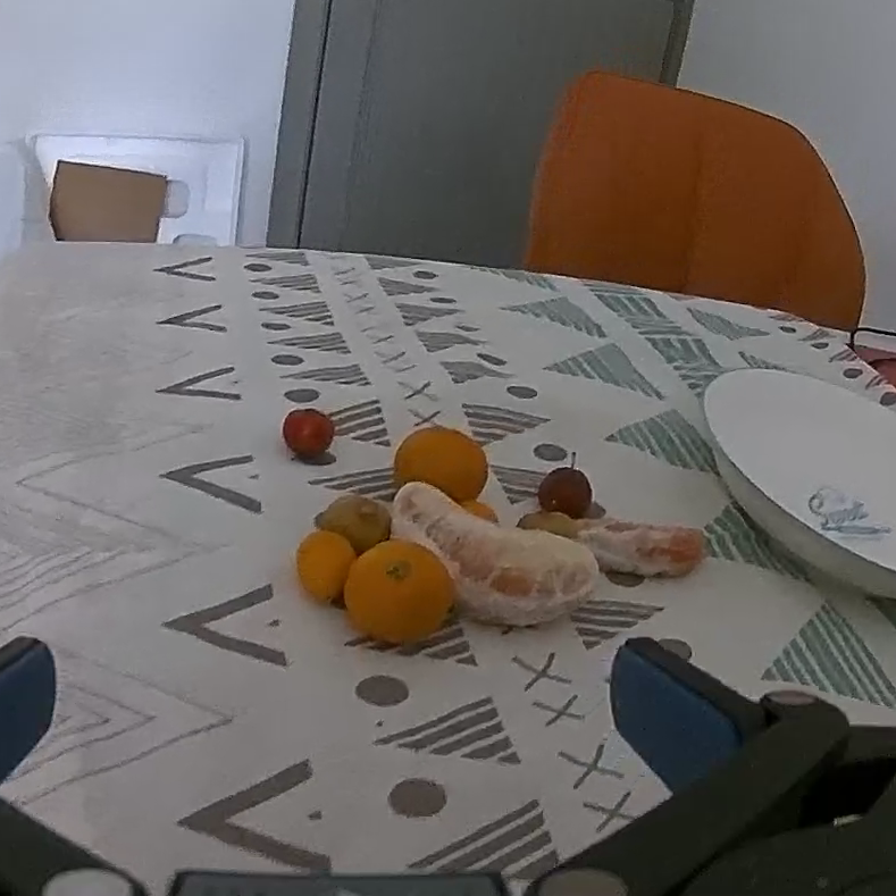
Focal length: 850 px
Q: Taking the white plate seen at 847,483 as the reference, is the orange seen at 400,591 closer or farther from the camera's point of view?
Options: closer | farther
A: closer
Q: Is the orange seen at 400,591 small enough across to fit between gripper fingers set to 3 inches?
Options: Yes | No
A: Yes
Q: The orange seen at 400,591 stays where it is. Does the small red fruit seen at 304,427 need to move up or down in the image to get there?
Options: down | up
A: down
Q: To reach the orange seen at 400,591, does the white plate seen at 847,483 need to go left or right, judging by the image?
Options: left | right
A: left
